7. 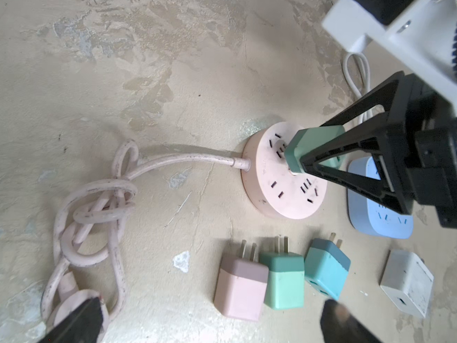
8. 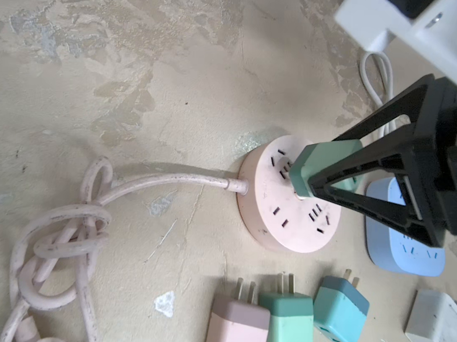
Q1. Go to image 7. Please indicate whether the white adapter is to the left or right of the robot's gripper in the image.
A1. right

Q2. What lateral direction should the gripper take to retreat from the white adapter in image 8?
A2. left

